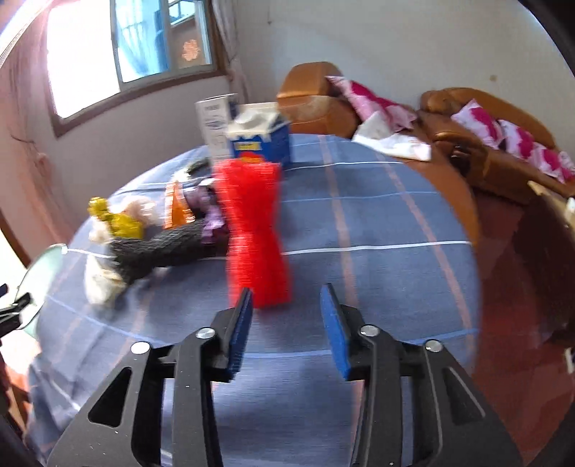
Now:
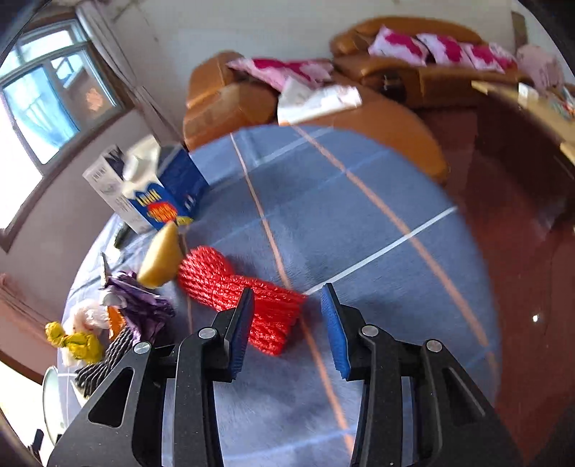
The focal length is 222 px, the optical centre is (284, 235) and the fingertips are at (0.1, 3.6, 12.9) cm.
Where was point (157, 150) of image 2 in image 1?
[274, 115]
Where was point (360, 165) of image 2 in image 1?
[418, 192]
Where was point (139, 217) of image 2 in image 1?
[226, 158]
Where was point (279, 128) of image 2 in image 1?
[361, 146]
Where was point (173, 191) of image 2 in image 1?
[271, 150]
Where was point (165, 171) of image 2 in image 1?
[273, 132]
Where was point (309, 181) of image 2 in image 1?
[376, 189]
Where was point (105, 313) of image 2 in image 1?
[163, 213]
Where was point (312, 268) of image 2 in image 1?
[367, 236]
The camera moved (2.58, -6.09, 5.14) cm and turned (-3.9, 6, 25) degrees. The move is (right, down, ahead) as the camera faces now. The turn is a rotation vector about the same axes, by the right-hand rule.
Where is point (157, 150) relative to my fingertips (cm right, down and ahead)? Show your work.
Same point in image 1: (274, 115)
Lens distortion: too large to triangulate
Depth by eye ≈ 20.4 cm
Right of the camera ≈ -14.1 cm
Down from the camera ≈ -9.5 cm
From the fingertips = (right, down, depth) - fingertips = (-14.1, -9.5, 20.4) - (0.1, 3.6, 12.9) = (-14.2, -13.1, 7.5) cm
Between the fingers? no
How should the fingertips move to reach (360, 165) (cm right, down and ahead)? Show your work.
Same point in image 1: (418, 192)
Lens distortion: too large to triangulate
Depth by eye ≈ 19.7 cm
Right of the camera ≈ 7.3 cm
Down from the camera ≈ -6.8 cm
From the fingertips = (right, down, depth) - fingertips = (7.3, -6.8, 19.7) - (0.1, 3.6, 12.9) = (7.2, -10.4, 6.8) cm
Between the fingers? no
